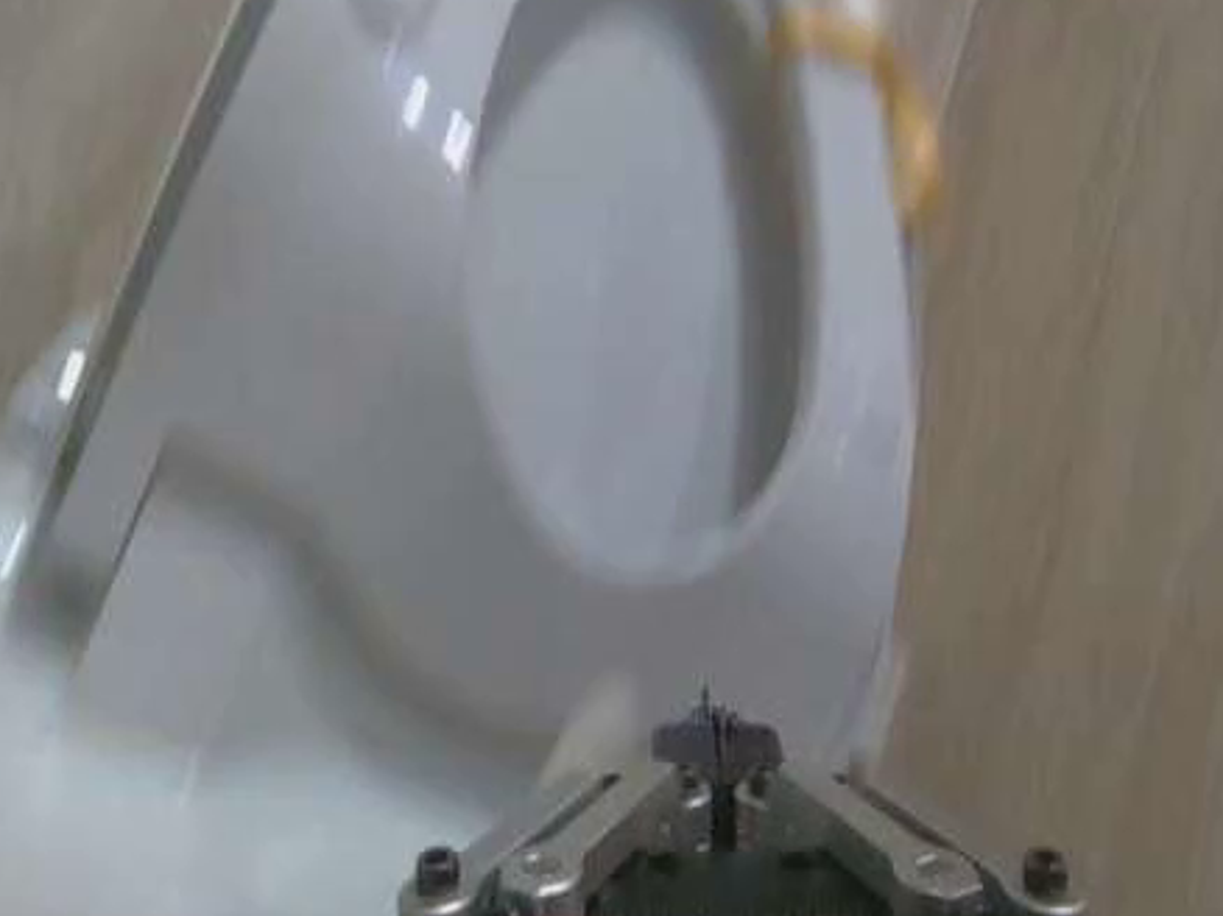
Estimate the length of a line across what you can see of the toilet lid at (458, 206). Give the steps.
Actual size ~ 36.7 cm
Endpoints: (198, 112), (912, 371)
Size in pixels = sqrt((912 - 198)**2 + (371 - 112)**2) = 760 px
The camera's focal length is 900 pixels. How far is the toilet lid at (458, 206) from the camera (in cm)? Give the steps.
Distance from the camera = focal length * actual size / size in pixels = 900 * 36.7 / 760 = 43.5 cm
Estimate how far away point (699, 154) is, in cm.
54.7
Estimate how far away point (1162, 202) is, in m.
0.79
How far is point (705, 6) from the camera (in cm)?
53.8
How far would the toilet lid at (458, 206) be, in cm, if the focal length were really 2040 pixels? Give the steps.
Distance from the camera = focal length * actual size / size in pixels = 2040 * 36.7 / 760 = 98.5 cm
